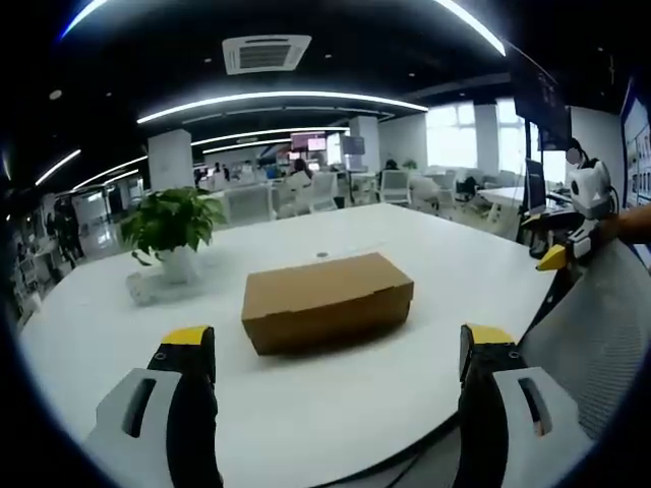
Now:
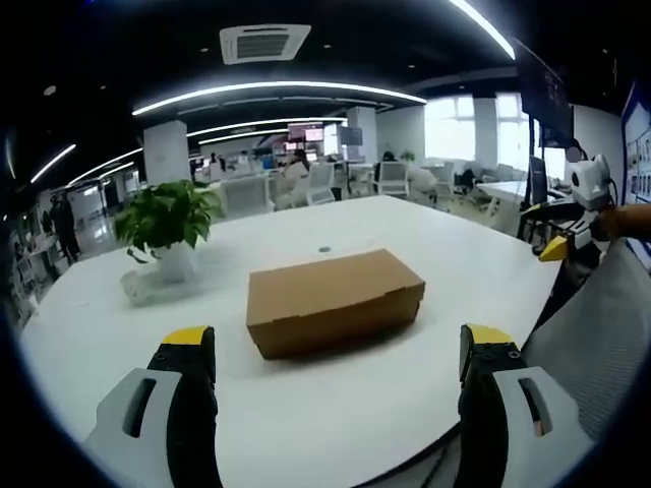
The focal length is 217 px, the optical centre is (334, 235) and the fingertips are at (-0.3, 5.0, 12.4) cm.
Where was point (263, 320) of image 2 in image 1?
[257, 315]
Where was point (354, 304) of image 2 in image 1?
[345, 301]
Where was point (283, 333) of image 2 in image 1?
[277, 329]
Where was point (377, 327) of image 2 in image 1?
[371, 326]
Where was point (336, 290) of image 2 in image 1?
[328, 288]
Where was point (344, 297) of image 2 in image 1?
[335, 294]
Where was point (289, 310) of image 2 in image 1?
[282, 306]
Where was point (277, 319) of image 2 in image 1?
[270, 314]
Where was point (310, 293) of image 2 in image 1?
[303, 291]
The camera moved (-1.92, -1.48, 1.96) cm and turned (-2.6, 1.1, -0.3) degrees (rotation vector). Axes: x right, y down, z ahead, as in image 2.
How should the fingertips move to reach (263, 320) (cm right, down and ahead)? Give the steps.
Match in image 1: (257, 315)
Lens distortion: small
With the camera's turn undone = (257, 315) rotated by (2.6, -1.1, 0.3) degrees = (253, 304)
Shift in y = 304 - 320 = -16 px
Pixels from centre = 304 - 235 = 69 px
Depth = (focal length × move down - pixels from centre × move ahead) / shift = (217 × (-1.48) - 69 × 1.96) / (-16) = (-321.16 - 135.24) / (-16) = -456.4 / (-16) = 28.5 cm
Right of the camera ≈ -10.3 cm
Down from the camera ≈ 12.4 cm
From the fingertips = (right, down, depth) - fingertips = (-10.3, 12.4, 28.5) - (-0.3, 5.0, 12.4) = (-10.0, 7.4, 16.1) cm
Between the fingers? no
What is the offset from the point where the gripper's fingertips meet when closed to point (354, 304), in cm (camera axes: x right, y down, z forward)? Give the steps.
Match in image 1: (345, 301)
Lens distortion: small
With the camera's turn undone = (345, 301) rotated by (2.6, -1.1, 0.3) degrees = (340, 290)
Shift in x = 340 - 354 = -14 px
Pixels from centre = 340 - 334 = 6 px
Depth = (focal length × move right - pixels from centre × move ahead) / shift = (217 × (-1.92) - 6 × 1.96) / (-14) = (-416.64 - 11.76) / (-14) = -428.4 / (-14) = 30.6 cm
Right of the camera ≈ 2.9 cm
Down from the camera ≈ 10.2 cm
From the fingertips = (right, down, depth) - fingertips = (2.9, 10.2, 30.6) - (-0.3, 5.0, 12.4) = (3.2, 5.2, 18.2) cm
Between the fingers? no
